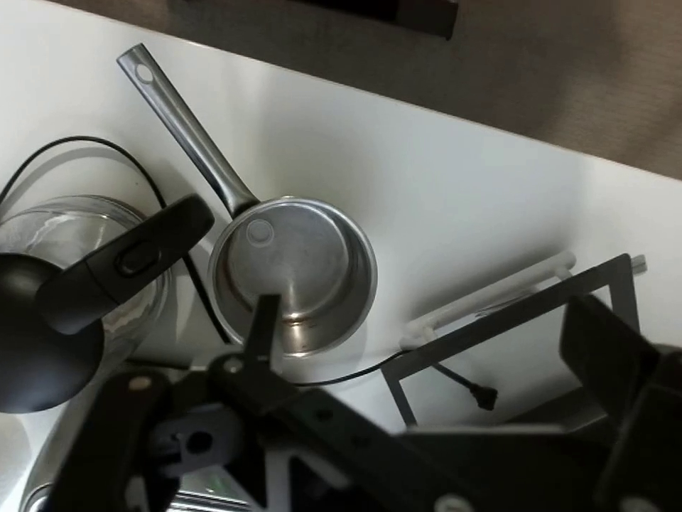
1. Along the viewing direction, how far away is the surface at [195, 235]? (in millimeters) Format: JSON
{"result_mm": 410}
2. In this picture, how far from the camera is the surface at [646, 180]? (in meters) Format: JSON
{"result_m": 0.568}
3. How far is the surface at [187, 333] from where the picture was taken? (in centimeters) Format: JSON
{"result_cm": 55.0}
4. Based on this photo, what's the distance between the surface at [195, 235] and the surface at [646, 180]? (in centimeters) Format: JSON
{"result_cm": 47.2}
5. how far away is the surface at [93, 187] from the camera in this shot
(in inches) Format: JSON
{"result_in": 19.7}
